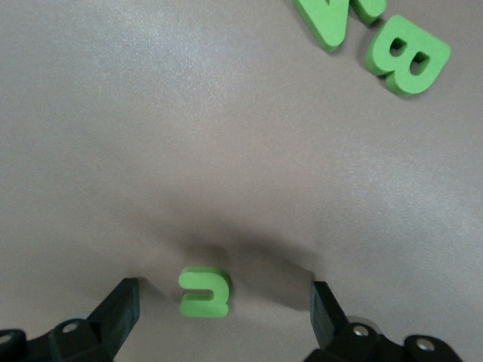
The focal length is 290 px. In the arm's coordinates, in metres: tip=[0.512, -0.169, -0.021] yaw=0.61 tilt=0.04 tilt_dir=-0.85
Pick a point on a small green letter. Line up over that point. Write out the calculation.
Small green letter: at (403, 47)
Where the gripper would land: (225, 294)
Error right in the picture ≈ 0.082 m
Error up in the picture ≈ 0.124 m
Picture right, in the arm's axes = (cos(yaw), sin(yaw)) = (cos(0.61), sin(0.61)) = (0.820, 0.573)
Picture up, in the arm's axes = (-sin(yaw), cos(yaw)) = (-0.573, 0.820)
Move = error right × picture right + error up × picture up = 0.082 × (0.820, 0.573) + 0.124 × (-0.573, 0.820) = (-0.004, 0.149) m
New position = tip + move = (0.512, -0.169) + (-0.004, 0.149) = (0.508, -0.020) m
Distance to move = √((-0.004)² + 0.149²) = 0.149 m
Lined up to begin with (within 0.02 m)? 0.149 ≥ 0.02, so no
